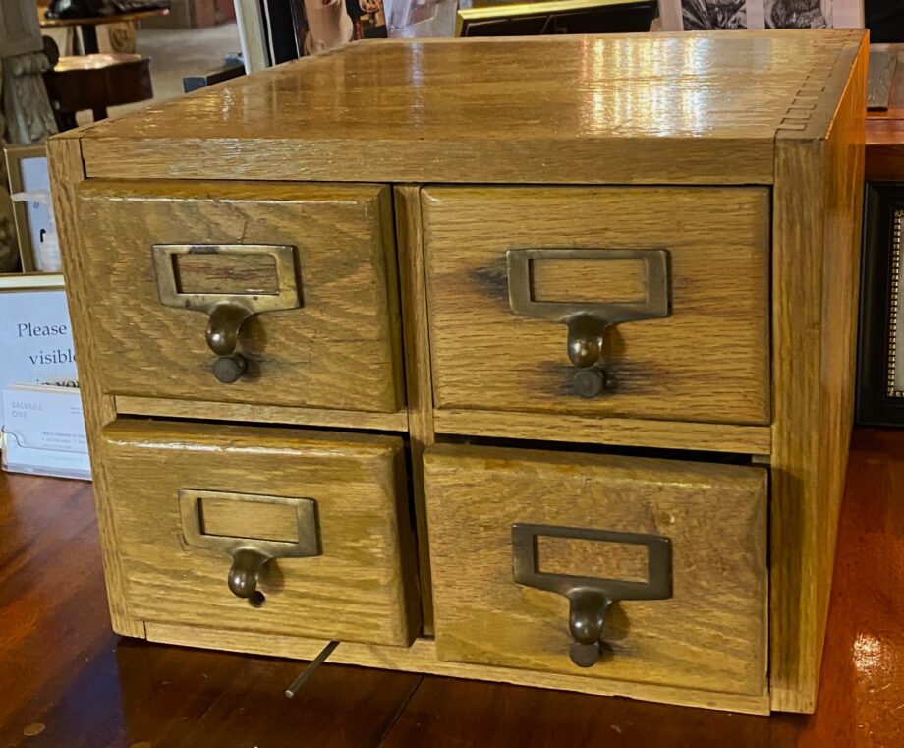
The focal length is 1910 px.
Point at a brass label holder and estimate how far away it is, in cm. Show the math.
Position in the image: (590, 312)
Endpoints: (509, 302), (670, 312)
Size in pixels = √((670 - 509)² + (312 - 302)²) = 161 px
Physical size ≈ 6.8 cm
Depth = focal length × physical size / size in pixels = 1910 × 6.8 / 161 = 80.7 cm
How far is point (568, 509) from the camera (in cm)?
83.1
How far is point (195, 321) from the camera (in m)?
0.862
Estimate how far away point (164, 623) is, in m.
0.930
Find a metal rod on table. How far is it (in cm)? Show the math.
Position in the image: (310, 669)
Endpoints: (287, 695), (335, 642)
Size in pixels = √((335 - 287)² + (695 - 642)²) = 72 px
Physical size ≈ 3.3 cm
Depth = focal length × physical size / size in pixels = 1910 × 3.3 / 72 = 87.5 cm
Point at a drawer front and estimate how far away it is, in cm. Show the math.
Position in the image: (593, 557)
Endpoints: (430, 534), (766, 596)
Size in pixels = √((766 - 430)² + (596 - 534)²) = 342 px
Physical size ≈ 15.0 cm
Depth = focal length × physical size / size in pixels = 1910 × 15.0 / 342 = 83.8 cm
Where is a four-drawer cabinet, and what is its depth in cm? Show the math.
Position in the image: (480, 355)
Endpoints: (79, 361), (851, 355)
Size in pixels = √((851 - 79)² + (361 - 355)²) = 772 px
Physical size ≈ 34.1 cm
Depth = focal length × physical size / size in pixels = 1910 × 34.1 / 772 = 84.4 cm
